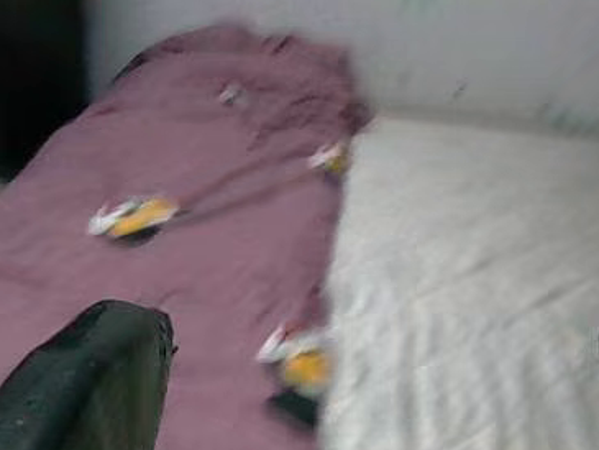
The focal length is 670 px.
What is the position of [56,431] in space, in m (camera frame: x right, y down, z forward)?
(-0.023, 0.020, 0.063)

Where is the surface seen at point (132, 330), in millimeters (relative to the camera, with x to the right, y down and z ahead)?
(-21, 14, 85)

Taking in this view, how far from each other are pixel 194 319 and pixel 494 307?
0.316m

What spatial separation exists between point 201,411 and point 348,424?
11.7 cm

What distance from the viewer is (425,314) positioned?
67.3cm

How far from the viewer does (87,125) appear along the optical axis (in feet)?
3.492

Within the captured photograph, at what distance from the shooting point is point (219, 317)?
603mm

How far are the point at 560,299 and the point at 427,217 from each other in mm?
241

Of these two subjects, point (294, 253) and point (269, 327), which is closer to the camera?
point (269, 327)

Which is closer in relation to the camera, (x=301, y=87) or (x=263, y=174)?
(x=263, y=174)

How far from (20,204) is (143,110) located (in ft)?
1.058

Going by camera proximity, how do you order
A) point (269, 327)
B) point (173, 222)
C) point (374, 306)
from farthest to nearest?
point (173, 222) > point (374, 306) > point (269, 327)

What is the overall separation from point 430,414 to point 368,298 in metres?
0.189

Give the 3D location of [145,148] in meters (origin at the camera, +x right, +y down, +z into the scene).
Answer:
(-0.221, -0.108, 0.989)

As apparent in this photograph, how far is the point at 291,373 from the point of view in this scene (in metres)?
0.534

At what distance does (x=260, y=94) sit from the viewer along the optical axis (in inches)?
47.76

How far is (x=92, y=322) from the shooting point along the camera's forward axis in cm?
8.4

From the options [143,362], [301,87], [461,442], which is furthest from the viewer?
[301,87]

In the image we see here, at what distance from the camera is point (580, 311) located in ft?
2.287

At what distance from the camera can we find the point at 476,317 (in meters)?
0.675

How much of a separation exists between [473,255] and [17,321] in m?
0.511

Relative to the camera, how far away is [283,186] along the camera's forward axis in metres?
0.903

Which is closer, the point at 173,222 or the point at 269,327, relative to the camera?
the point at 269,327
